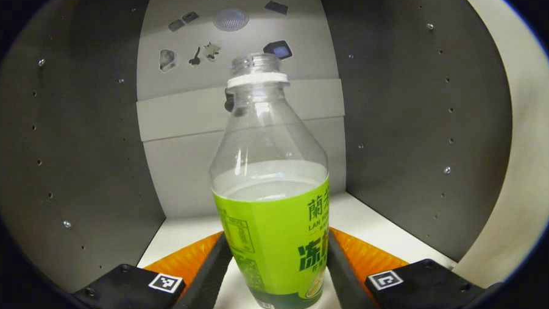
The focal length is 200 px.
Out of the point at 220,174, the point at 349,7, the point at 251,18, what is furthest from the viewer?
the point at 251,18

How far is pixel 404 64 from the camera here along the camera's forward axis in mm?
153

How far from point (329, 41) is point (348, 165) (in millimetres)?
256

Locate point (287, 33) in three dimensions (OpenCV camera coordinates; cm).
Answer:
(2.2, -23.4, 27.1)

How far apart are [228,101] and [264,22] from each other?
0.583ft

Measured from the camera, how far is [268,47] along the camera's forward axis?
0.27 m

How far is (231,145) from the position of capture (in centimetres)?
9.4

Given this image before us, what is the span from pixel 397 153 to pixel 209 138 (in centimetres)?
26.0

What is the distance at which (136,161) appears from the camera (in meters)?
0.24

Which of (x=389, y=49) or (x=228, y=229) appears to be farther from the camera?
(x=389, y=49)

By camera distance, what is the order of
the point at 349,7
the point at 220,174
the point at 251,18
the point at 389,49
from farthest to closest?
the point at 251,18
the point at 349,7
the point at 389,49
the point at 220,174

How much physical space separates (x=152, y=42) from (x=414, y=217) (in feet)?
1.62

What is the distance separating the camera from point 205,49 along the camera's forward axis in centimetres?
25.7

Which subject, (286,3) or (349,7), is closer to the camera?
(349,7)

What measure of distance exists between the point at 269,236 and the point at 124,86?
30.0 cm

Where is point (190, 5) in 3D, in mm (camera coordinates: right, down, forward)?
(-159, -313, 232)

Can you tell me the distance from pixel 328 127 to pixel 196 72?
0.23 metres

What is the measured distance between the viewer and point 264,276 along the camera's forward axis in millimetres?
94

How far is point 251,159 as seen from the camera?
0.09 meters

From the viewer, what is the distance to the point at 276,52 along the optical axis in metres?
0.28

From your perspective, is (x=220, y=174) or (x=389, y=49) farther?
(x=389, y=49)

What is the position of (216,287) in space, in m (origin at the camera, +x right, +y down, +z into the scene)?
(-0.036, 0.095, 0.091)

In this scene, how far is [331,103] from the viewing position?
296 millimetres
